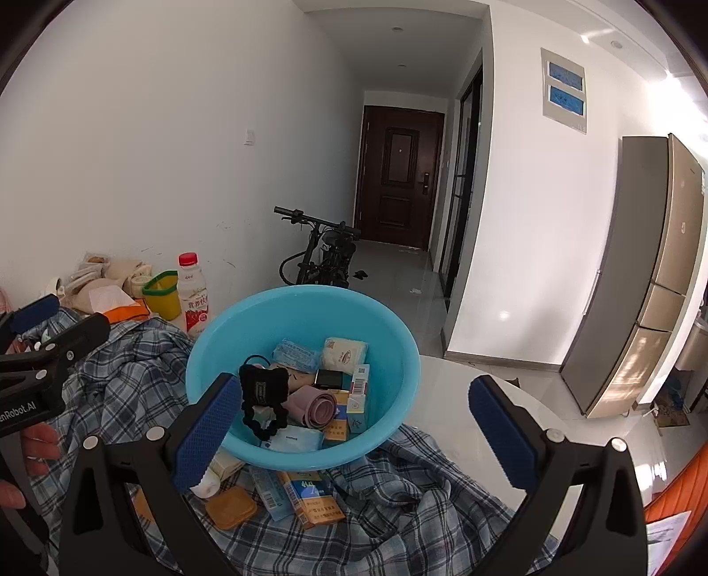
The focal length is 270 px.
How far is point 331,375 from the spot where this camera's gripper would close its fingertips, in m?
0.300

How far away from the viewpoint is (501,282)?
146.6 cm

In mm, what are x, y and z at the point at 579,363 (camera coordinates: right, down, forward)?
(1543, 449, 1327)

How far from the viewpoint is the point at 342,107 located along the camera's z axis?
2.516 meters

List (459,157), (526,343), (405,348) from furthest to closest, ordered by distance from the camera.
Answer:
(459,157) > (526,343) > (405,348)

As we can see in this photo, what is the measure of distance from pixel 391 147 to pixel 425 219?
1.226m

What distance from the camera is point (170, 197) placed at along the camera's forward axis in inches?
32.08

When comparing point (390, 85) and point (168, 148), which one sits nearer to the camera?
point (168, 148)

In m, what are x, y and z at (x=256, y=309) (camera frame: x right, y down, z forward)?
(-0.157, 0.020, 0.427)

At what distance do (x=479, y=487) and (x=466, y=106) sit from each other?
3.141 meters

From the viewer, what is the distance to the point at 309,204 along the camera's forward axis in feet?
7.477

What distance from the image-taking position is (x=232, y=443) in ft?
0.738

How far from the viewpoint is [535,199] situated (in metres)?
1.212

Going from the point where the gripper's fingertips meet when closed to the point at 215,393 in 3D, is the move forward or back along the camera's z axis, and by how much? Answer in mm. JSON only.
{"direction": "back", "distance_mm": 41}

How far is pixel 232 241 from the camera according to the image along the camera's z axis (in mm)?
1309

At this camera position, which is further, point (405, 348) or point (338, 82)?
point (338, 82)

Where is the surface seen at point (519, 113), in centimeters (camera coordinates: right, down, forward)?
(91.7, -100.8, 102.6)

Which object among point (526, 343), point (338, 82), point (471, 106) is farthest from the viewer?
point (338, 82)

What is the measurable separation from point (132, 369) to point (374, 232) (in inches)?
163.10

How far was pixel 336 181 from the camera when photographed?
2.913 metres

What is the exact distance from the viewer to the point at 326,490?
0.266 m

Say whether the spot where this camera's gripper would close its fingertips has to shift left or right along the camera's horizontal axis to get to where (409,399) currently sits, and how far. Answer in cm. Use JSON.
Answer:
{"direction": "right", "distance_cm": 6.2}

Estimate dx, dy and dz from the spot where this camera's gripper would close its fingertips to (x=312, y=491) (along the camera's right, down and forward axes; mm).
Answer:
(-47, 184, 121)

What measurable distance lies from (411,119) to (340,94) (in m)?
1.517

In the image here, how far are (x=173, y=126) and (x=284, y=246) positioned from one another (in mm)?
1295

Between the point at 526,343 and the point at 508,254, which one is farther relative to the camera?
the point at 526,343

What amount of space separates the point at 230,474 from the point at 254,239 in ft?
4.775
